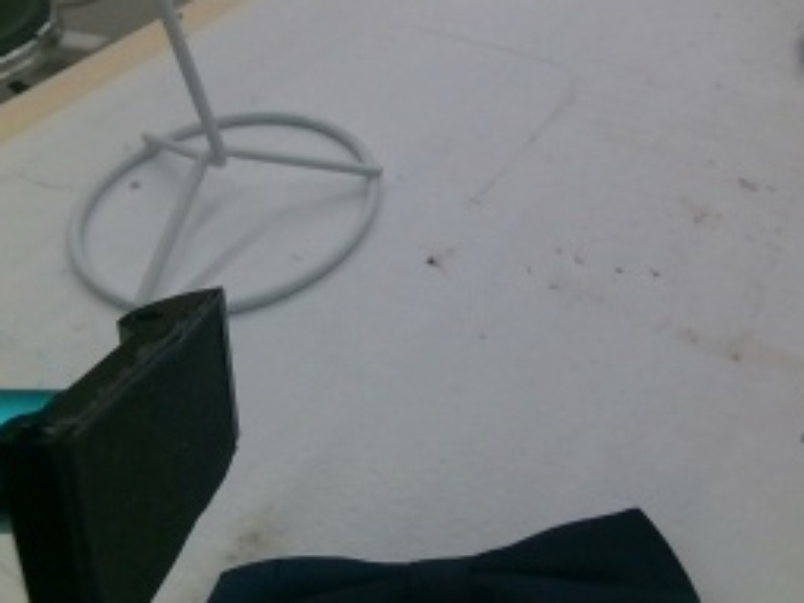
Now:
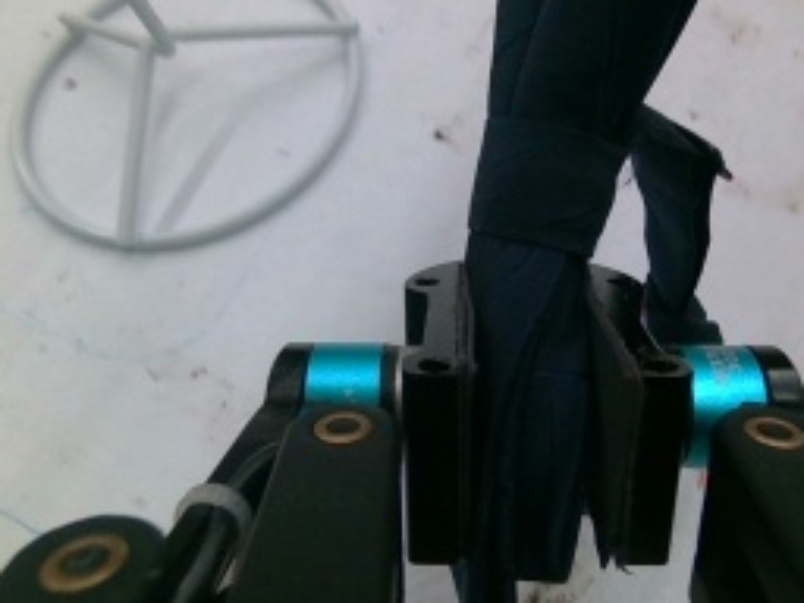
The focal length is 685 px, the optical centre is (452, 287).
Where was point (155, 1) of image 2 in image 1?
[223, 132]
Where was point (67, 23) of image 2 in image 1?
[147, 140]
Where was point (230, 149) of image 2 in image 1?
[252, 249]
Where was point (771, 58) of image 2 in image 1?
[727, 237]
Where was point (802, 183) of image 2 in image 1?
[745, 338]
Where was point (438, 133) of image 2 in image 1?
[431, 260]
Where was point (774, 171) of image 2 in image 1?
[721, 325]
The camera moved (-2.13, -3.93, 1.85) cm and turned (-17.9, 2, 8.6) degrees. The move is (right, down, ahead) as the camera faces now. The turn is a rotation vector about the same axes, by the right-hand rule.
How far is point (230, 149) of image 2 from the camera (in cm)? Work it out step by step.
Same point in image 1: (252, 249)
Lens distortion: small
Corrected for the turn = (252, 249) rotated by (17.9, -2, -8.6) degrees = (192, 58)
Disparity in y = 58 - 149 = -91 px
Pixels from centre = 58 - 287 = -229 px
Depth = (focal length * move down - pixels from centre * move ahead) / disparity = (685 * (-3.93) - (-229) * 1.85) / (-91) = (-2692.05 - (-423.65)) / (-91) = -2268.4 / (-91) = 24.9 cm
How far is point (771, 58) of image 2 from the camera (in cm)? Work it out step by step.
Same point in image 1: (727, 237)
Lens distortion: small
Corrected for the turn = (727, 237) rotated by (17.9, -2, -8.6) degrees = (694, -31)
Disparity in y = -31 - 58 = -89 px
Pixels from centre = -31 - 287 = -318 px
Depth = (focal length * move down - pixels from centre * move ahead) / disparity = (685 * (-3.93) - (-318) * 1.85) / (-89) = (-2692.05 - (-588.3)) / (-89) = -2103.75 / (-89) = 23.6 cm
